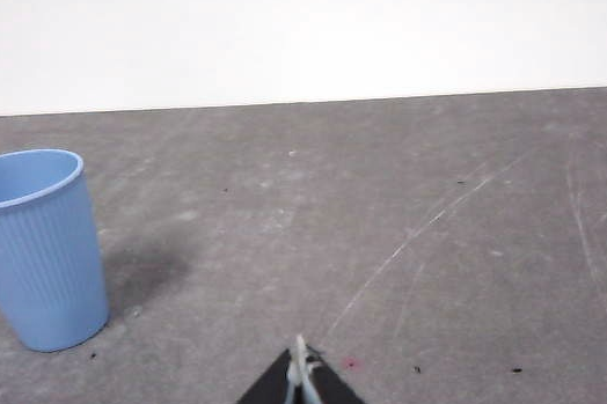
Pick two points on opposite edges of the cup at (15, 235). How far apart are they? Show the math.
True size ≈ 12.0 cm
Opposite edges: (0, 155), (37, 350)
Size in the image = sqrt((37 - 0)^2 + (350 - 155)^2) = 198 px
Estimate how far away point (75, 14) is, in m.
0.688
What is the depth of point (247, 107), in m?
0.742
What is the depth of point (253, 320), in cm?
34.4
